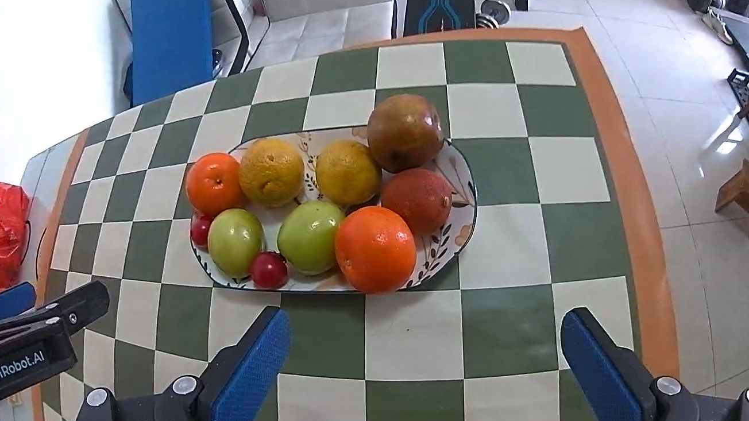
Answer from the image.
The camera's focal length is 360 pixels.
Quick check: width of the larger brown-green fruit at (x=405, y=132)?
Answer:
about 6 centimeters
Now find how far the larger brown-green fruit at (x=405, y=132) is from the reddish-brown fruit at (x=416, y=194).
Answer:
about 5 centimeters
What's the z-distance of the larger brown-green fruit at (x=405, y=132) from the camera?
Answer:
about 27 centimeters
